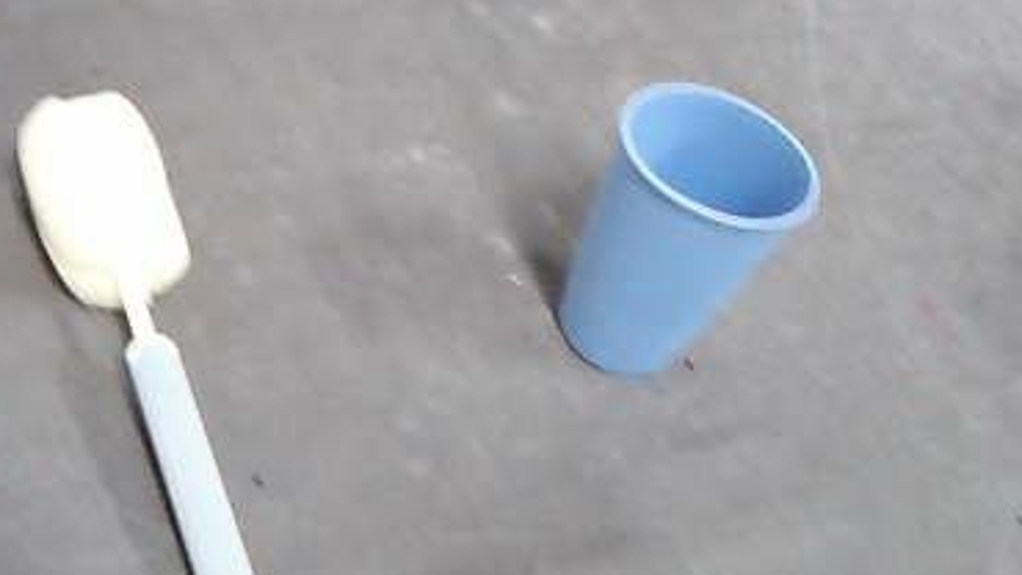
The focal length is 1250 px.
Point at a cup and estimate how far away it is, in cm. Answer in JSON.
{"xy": [711, 178], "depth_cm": 51.3}
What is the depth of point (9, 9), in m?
0.60
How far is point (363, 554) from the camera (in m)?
0.46
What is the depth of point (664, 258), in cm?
47.9
